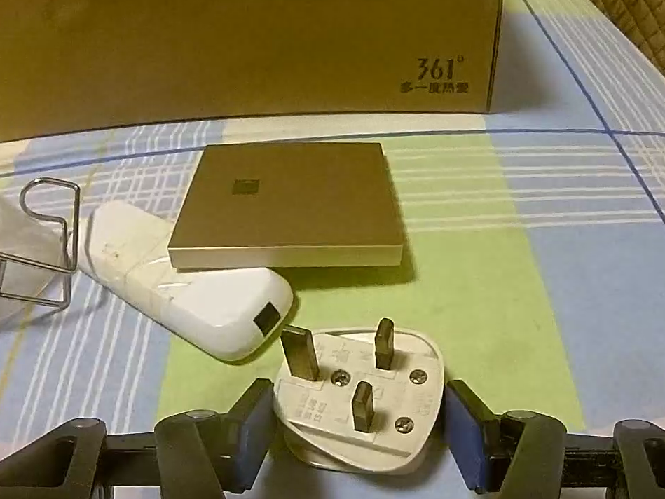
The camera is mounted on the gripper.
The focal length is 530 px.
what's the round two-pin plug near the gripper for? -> It has three pins, not two.
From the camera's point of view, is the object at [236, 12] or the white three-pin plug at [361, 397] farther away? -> The object at [236, 12].
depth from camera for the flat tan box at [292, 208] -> 20.8 cm.
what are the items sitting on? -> They're on a checked cloth in blue, green and white.
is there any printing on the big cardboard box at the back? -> Yes, there is.
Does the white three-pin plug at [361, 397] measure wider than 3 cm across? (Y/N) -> Y.
